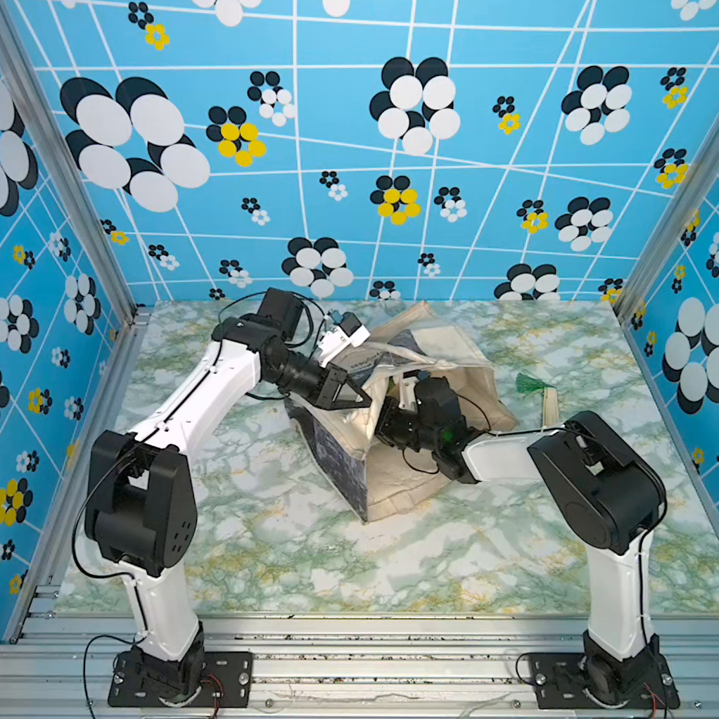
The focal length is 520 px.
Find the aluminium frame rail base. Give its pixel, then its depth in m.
(322, 685), 0.763 m
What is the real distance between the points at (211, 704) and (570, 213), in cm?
107.7
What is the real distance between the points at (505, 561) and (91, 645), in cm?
63.9
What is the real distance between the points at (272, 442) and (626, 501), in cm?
64.1
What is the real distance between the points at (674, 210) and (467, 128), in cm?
45.7
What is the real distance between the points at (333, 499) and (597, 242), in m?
0.783
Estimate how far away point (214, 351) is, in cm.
61.6
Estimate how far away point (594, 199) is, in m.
1.046
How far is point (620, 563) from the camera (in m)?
0.556
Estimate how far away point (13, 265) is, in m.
0.864
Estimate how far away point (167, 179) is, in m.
1.013
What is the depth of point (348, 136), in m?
0.948
